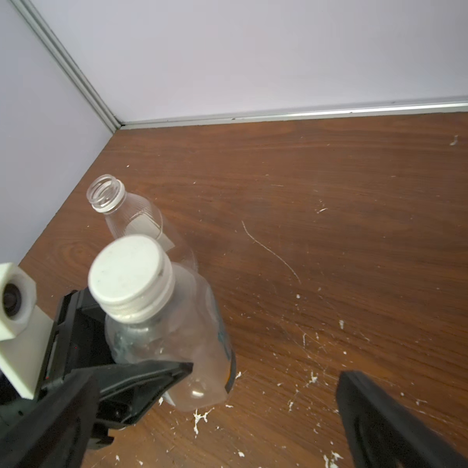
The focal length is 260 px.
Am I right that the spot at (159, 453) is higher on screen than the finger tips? No.
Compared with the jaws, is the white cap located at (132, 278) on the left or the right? Left.
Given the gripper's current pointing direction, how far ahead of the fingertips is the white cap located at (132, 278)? Around 43 millimetres forward.
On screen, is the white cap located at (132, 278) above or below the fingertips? In the image, the white cap located at (132, 278) is above the fingertips.
